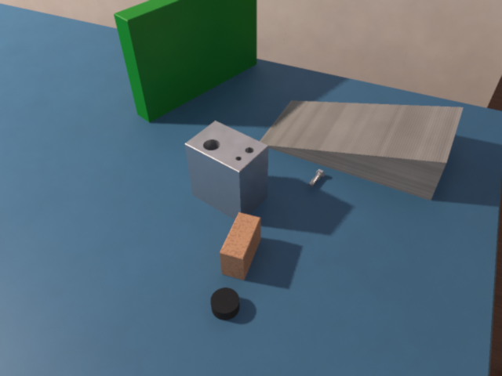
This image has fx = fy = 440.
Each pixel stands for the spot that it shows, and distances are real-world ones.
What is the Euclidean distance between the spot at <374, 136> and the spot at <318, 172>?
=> about 7.6cm
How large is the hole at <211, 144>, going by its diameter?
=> about 1.7cm
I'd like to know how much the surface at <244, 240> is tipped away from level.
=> about 0 deg
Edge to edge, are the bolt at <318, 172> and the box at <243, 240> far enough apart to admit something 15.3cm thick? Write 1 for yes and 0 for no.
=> 0
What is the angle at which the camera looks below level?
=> about 46 deg
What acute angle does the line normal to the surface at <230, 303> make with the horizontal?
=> about 90 deg
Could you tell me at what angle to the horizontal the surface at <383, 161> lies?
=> about 90 deg
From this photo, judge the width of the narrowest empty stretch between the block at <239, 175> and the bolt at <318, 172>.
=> about 4.8cm
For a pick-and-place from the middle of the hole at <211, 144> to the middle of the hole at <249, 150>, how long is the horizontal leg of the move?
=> about 3.8cm
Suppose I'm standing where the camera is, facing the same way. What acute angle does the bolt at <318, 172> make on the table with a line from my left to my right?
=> about 55 deg
